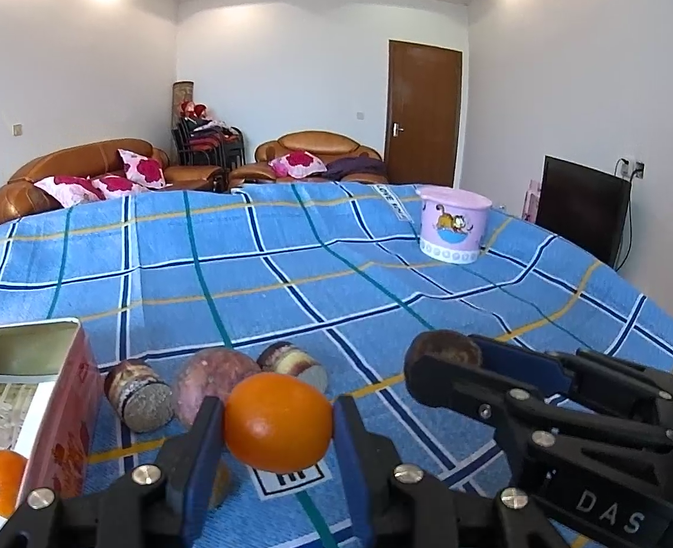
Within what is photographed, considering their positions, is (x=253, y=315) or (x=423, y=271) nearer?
(x=253, y=315)

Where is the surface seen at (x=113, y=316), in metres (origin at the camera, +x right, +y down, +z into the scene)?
(-0.186, 0.032, 0.259)

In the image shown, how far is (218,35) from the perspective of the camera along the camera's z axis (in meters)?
3.62

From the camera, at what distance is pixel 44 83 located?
6.011ft

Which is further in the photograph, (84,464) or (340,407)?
(84,464)

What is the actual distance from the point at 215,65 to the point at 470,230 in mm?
4476

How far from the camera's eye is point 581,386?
130 mm

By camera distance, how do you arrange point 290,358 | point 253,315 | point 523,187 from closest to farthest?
point 290,358 → point 253,315 → point 523,187

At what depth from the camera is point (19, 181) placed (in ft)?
5.51

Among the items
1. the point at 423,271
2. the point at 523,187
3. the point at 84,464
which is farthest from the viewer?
the point at 523,187

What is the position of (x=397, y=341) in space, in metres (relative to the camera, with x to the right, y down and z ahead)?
(0.047, 0.050, 0.269)

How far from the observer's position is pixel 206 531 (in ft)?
0.38

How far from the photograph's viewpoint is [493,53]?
3.00 m

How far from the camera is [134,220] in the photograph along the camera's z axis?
378 millimetres

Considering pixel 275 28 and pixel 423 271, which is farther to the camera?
pixel 275 28

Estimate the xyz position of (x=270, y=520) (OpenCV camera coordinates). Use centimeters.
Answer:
(-2.5, 10.6, 12.8)

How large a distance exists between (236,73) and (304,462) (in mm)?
4626

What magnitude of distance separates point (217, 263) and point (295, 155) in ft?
10.96

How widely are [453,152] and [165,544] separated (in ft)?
15.16

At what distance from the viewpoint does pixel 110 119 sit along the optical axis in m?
2.75

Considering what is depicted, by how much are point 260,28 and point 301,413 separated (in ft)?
15.50

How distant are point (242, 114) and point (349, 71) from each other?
54.44 inches

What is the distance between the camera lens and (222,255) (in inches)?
15.23
